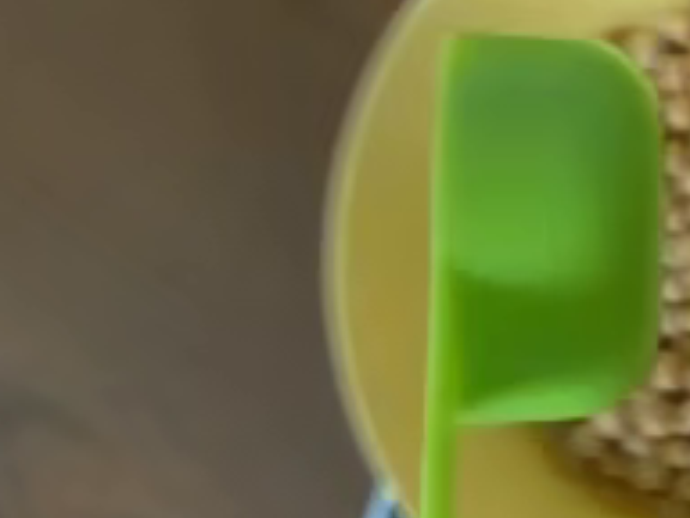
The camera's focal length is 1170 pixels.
Out of the spot at x=346, y=102 and the spot at x=476, y=365, closest to the camera is the spot at x=476, y=365.
Judging by eye, the spot at x=461, y=379 is 5 inches from the camera.
The camera's distance to the spot at x=106, y=124 comes out to 17 inches.
The spot at x=106, y=124 lies at a distance from the spot at x=533, y=160 of about 13 inches.
A string stretched from the spot at x=346, y=102 to the spot at x=562, y=80 would measure 8 inches.
